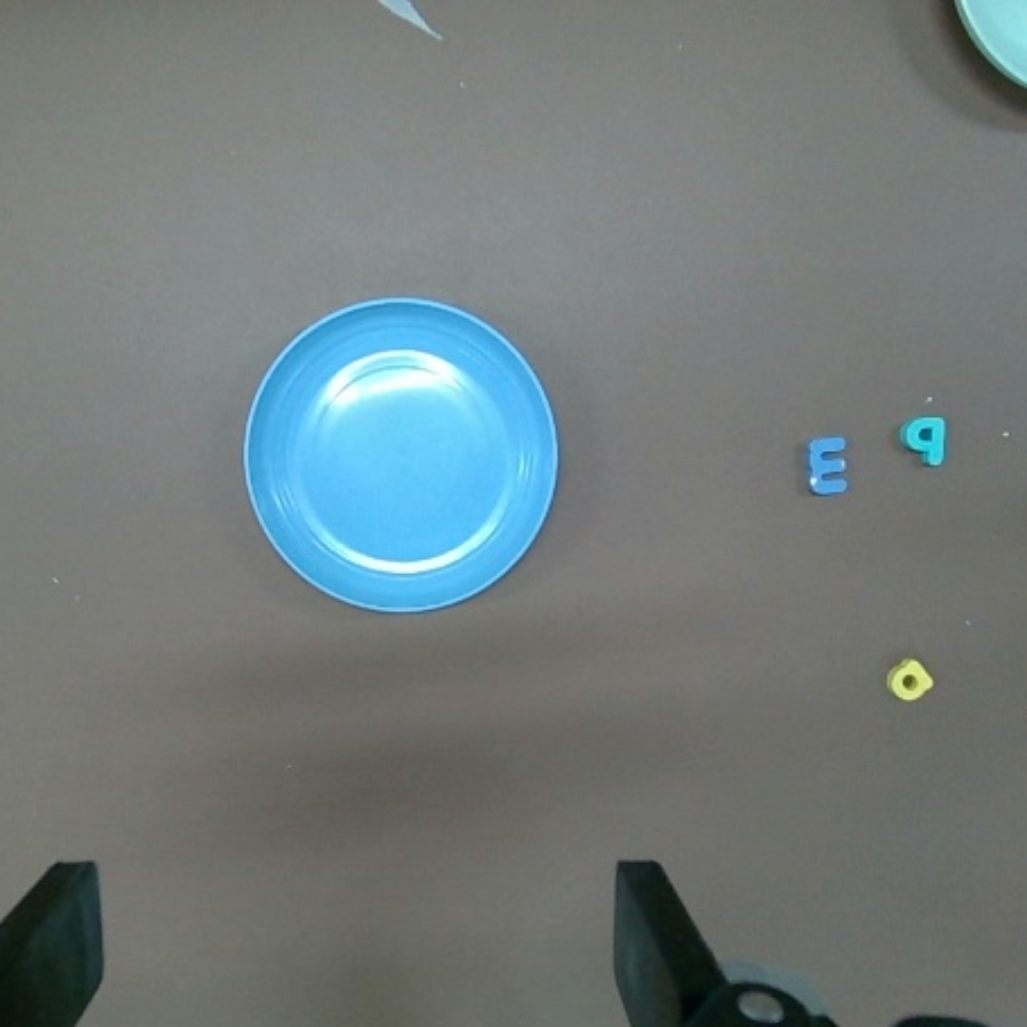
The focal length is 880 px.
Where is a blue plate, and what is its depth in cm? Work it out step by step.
Pixel: (400, 450)
Edges: (244, 454), (556, 454)
Size in the image = 556 − 244 = 312 px
Physical size ≈ 19.7 cm
Distance from the camera = focal length × physical size / size in the image = 880 × 19.7 / 312 = 55.6 cm
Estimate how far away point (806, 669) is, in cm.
59.5
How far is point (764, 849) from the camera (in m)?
0.611
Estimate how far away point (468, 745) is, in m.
0.601
